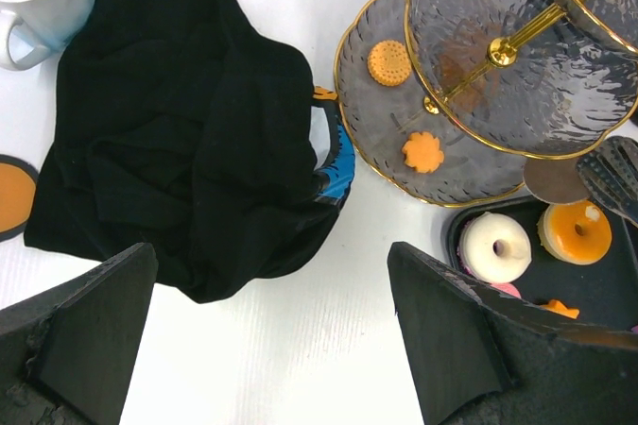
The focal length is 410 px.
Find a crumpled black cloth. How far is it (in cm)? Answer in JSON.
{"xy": [172, 133], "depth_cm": 34.6}
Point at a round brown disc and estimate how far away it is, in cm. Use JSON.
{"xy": [555, 178], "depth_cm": 35.1}
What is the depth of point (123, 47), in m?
0.380
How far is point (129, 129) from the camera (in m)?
0.359
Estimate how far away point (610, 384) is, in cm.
5.2
